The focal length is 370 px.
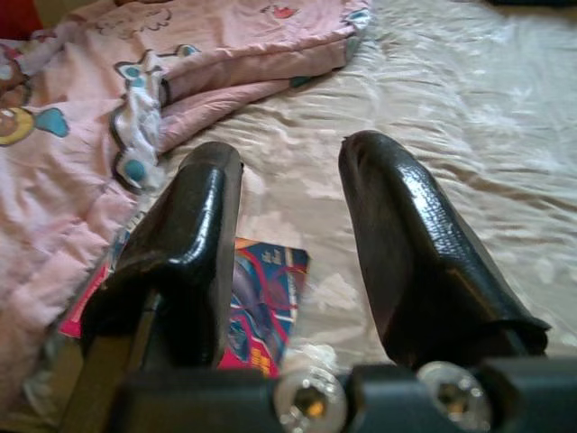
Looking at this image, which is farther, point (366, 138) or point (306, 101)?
point (306, 101)

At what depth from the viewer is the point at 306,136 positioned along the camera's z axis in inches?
21.57

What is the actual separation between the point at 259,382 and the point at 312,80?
2.152 ft

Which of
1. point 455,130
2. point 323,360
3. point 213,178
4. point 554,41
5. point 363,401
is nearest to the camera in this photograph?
point 363,401

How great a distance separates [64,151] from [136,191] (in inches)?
3.54

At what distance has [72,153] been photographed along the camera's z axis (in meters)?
0.424

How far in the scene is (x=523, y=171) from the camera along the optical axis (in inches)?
19.74

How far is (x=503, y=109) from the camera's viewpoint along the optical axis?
0.603m

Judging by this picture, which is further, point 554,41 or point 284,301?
point 554,41

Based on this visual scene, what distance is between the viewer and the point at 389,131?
56.0 cm

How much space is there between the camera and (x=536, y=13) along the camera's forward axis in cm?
85.7

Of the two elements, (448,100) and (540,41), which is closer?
(448,100)

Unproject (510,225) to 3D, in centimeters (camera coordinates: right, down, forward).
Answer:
(27.7, 1.6, 43.6)

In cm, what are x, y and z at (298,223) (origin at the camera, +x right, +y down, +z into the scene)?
(1.8, 1.2, 43.3)

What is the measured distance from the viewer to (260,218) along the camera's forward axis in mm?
437

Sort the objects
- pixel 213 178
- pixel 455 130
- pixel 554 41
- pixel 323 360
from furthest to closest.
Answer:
pixel 554 41 > pixel 455 130 > pixel 323 360 > pixel 213 178

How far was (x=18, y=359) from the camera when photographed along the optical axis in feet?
1.063

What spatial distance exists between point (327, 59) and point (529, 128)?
1.153 feet

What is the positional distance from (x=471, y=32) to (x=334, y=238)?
68.1cm

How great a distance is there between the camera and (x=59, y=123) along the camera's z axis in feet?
1.453

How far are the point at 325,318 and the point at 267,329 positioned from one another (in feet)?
0.196

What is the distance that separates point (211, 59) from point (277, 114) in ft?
0.427

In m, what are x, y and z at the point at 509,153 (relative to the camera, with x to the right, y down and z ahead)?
(0.334, -0.087, 0.528)
